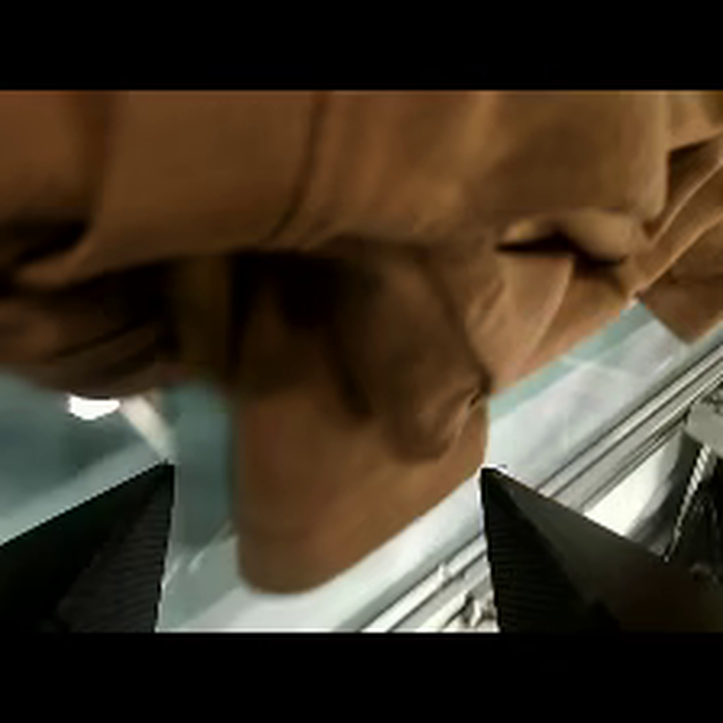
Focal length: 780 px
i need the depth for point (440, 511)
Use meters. approximately 0.288 m
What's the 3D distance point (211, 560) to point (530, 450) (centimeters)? approximately 16.6 cm
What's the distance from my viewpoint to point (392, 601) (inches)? approximately 11.4 in
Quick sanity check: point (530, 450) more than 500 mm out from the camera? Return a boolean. false
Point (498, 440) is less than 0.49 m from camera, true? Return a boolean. true
